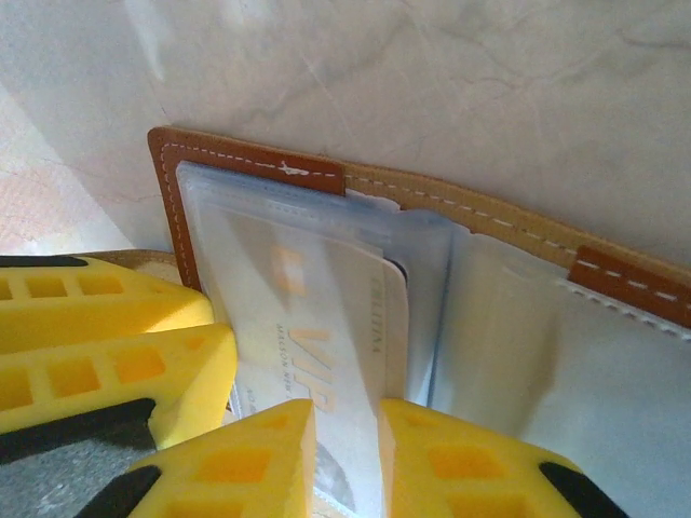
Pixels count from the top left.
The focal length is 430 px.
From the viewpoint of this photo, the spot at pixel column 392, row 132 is 7.6 centimetres away.
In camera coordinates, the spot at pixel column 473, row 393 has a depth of 8.2 centimetres.
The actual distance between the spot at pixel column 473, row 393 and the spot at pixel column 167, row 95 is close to 9.7 centimetres.
